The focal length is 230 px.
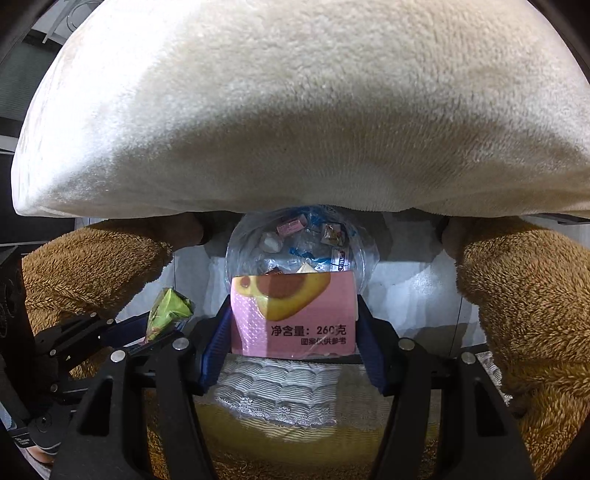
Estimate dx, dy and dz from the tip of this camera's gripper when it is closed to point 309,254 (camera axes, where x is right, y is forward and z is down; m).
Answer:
(0.036, 0.363, -0.018)

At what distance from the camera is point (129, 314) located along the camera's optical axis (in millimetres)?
719

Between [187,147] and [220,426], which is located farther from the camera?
[220,426]

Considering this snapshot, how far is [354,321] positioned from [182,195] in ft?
0.473

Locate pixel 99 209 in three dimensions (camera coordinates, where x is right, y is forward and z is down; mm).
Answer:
(-205, 174, -39)

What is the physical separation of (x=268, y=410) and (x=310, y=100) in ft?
1.219

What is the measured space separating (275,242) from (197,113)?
1.371ft

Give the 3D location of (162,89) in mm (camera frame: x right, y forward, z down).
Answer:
(-49, 60, -59)

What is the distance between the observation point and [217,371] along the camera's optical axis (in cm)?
7.9

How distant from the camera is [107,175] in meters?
0.103

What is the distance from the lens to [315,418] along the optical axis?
260 mm

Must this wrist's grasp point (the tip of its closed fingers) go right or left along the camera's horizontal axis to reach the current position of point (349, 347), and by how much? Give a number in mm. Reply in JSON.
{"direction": "right", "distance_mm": 26}

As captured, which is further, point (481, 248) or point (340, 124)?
point (481, 248)

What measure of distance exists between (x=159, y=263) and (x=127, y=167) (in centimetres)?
32.0

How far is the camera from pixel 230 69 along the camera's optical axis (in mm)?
55

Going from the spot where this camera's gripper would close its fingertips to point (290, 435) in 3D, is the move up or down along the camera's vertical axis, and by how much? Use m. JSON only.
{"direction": "down", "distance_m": 0.222}

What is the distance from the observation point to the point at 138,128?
7.2cm

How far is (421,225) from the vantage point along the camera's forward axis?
0.440 meters

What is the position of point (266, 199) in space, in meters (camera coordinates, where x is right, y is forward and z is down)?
(-0.019, 0.170, -0.035)

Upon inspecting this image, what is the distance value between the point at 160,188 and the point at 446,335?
0.614 meters

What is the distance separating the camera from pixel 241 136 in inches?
3.09

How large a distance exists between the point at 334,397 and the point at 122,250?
41.4 cm

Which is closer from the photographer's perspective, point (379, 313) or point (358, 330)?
point (358, 330)

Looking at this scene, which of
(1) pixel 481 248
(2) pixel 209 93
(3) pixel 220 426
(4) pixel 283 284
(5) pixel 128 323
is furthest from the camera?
(3) pixel 220 426

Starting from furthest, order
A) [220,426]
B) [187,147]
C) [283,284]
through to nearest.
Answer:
[220,426] > [283,284] > [187,147]

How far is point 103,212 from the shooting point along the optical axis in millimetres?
195

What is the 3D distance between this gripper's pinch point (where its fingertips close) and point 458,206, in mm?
139
